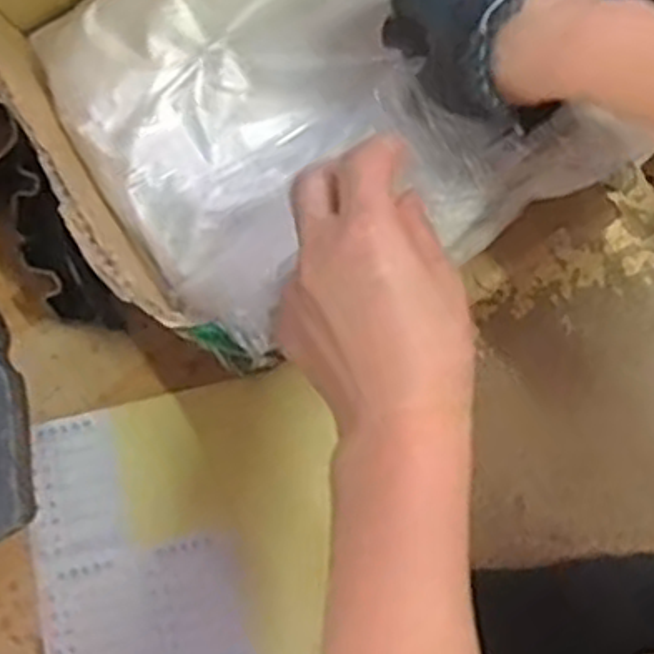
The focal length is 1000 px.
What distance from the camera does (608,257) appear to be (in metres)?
0.51

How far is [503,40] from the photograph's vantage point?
0.37 metres

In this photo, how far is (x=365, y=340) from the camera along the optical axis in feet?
1.20

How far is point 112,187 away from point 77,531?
0.568 ft

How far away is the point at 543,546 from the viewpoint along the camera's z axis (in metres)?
0.49

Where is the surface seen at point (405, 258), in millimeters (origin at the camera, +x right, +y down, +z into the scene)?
(30, -26, 368)

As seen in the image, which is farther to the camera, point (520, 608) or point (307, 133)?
point (520, 608)

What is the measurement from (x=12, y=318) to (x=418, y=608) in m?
0.31

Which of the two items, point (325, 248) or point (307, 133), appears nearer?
point (325, 248)

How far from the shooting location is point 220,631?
509 mm

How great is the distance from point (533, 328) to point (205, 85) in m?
0.21

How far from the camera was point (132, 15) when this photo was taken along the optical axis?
514 millimetres

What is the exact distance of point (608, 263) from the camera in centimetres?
50.5

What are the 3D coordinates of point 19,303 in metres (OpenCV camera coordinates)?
(-0.161, -0.014, 0.552)

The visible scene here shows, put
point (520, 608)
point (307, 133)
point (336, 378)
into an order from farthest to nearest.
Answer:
point (520, 608) → point (307, 133) → point (336, 378)

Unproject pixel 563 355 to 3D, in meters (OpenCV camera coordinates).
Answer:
(0.122, 0.014, 0.504)

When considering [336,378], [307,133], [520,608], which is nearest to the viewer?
[336,378]

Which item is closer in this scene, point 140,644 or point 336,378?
point 336,378

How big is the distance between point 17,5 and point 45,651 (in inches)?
12.88

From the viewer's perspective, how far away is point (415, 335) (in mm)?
361

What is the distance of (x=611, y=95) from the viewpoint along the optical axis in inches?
13.58

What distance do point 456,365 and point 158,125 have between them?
8.44 inches

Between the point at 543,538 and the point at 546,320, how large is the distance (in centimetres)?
10.8
